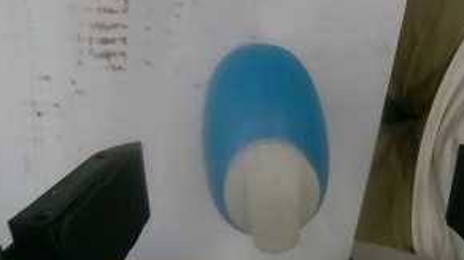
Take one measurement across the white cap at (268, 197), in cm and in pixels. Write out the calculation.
Physical size ≈ 3.4 cm
Endpoints: (237, 226), (307, 161)
Size in pixels = √((307 - 237)² + (226 - 161)²) = 96 px
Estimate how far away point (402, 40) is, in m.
0.41
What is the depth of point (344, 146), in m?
0.32
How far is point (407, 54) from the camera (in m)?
0.42
